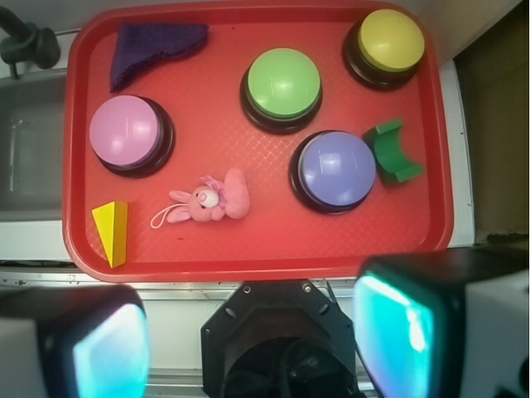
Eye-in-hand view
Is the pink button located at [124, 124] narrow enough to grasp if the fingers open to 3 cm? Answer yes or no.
no

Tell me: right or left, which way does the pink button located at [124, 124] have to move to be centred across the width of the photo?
right

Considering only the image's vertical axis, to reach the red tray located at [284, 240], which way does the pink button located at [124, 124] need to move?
down

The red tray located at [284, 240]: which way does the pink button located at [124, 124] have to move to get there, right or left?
right

